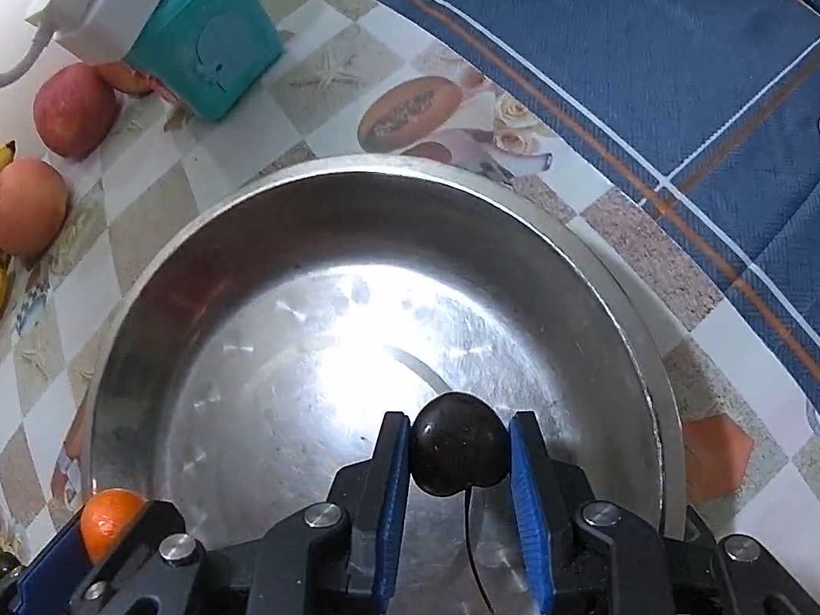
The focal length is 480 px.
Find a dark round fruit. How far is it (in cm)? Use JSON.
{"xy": [458, 441], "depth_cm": 11.0}
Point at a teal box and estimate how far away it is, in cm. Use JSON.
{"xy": [208, 39], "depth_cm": 20.0}
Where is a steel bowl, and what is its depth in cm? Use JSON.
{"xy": [350, 290], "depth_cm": 18.5}
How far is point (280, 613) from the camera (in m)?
0.052
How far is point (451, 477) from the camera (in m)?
0.111
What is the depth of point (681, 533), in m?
0.109
